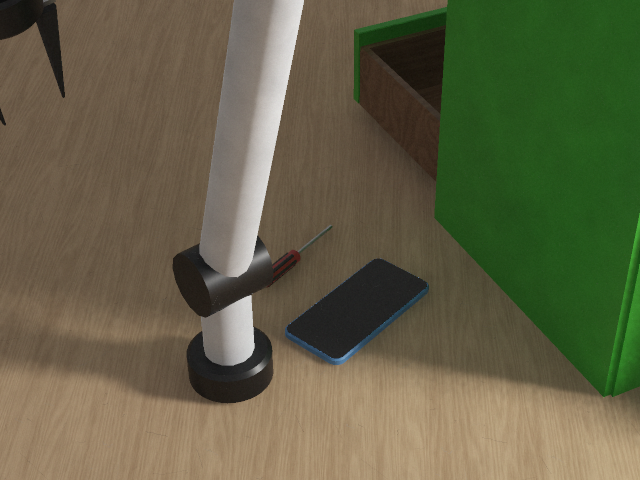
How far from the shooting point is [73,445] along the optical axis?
3.350 feet

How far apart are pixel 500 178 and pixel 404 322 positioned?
0.547 ft

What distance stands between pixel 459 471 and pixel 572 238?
0.741 ft

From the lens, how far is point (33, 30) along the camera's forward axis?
1.618 meters

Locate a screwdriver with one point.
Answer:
[292, 258]

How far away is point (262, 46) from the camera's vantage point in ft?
2.558

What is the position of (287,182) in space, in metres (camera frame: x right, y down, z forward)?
(-0.037, -0.065, 1.327)

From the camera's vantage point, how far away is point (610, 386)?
1054mm

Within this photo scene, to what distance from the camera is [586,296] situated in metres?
1.037

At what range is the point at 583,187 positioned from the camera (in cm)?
99.3

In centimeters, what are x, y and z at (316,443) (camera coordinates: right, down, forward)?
(-0.3, 17.7, 102.0)

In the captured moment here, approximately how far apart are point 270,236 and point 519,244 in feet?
0.904

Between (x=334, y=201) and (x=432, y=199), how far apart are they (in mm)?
108

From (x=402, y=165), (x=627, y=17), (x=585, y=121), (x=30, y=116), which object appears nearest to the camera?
(x=627, y=17)

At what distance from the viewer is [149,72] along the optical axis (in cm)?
152.4

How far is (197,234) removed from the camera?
125.4 cm

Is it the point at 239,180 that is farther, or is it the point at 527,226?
the point at 527,226
